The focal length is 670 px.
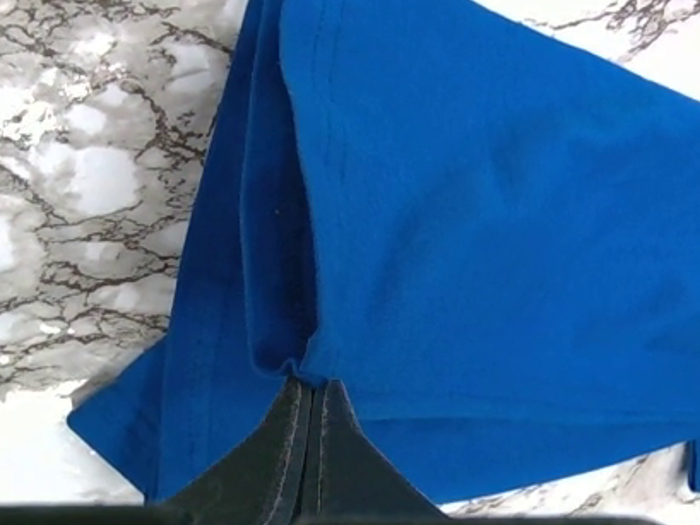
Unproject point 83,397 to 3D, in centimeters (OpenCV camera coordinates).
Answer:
(-8.8, 4.5, 21.7)

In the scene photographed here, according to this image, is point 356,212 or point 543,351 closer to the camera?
point 356,212

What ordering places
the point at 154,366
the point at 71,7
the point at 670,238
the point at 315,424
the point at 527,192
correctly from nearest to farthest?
the point at 315,424 < the point at 71,7 < the point at 154,366 < the point at 527,192 < the point at 670,238

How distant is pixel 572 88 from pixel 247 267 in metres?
0.13

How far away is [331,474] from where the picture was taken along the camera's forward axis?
89 millimetres

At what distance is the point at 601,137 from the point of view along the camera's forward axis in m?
0.24

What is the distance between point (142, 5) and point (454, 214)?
0.12 meters

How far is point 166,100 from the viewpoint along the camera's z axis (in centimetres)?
20.8

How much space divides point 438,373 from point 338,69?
0.11 meters

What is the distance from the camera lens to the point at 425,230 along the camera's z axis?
227 millimetres

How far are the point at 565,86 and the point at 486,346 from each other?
9.7cm

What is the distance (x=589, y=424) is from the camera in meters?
0.27

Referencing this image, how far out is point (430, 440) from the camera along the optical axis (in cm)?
24.9

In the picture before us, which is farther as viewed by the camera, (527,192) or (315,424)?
(527,192)

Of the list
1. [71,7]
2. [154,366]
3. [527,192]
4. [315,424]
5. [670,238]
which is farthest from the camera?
[670,238]

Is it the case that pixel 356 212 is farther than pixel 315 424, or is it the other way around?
pixel 356 212

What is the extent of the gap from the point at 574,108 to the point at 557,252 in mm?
51

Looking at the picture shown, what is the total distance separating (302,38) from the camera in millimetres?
210

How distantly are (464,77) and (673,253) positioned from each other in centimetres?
10.8

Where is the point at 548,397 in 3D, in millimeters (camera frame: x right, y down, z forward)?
(77, 53, 257)

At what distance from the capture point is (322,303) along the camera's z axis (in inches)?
7.41

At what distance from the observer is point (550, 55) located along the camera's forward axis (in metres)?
0.24

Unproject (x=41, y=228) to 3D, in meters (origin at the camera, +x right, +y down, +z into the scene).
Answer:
(-0.094, -0.010, 0.204)
